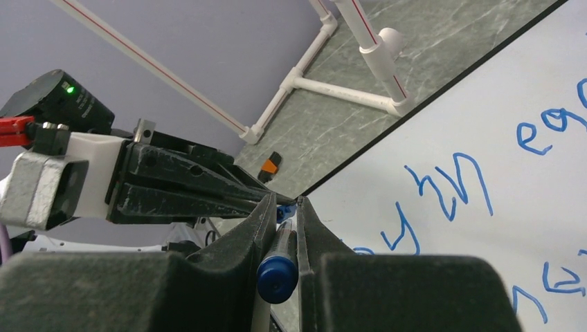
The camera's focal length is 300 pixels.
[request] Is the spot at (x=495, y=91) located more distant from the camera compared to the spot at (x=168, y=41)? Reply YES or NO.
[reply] NO
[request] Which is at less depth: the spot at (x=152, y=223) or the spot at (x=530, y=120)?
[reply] spot at (x=152, y=223)
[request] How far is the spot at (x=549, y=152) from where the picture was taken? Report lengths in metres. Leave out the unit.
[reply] 0.264
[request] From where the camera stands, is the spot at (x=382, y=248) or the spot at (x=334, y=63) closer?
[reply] spot at (x=382, y=248)
